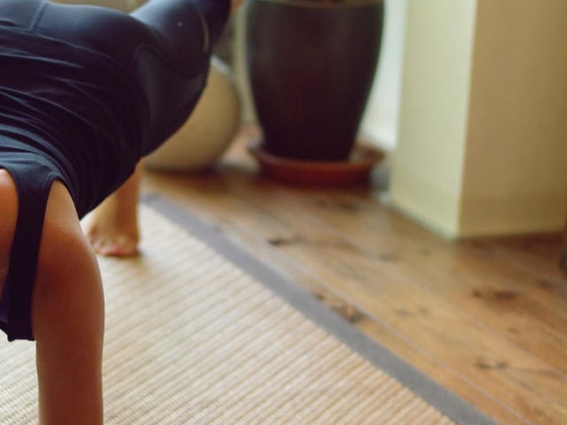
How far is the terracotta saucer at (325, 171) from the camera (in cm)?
320.3
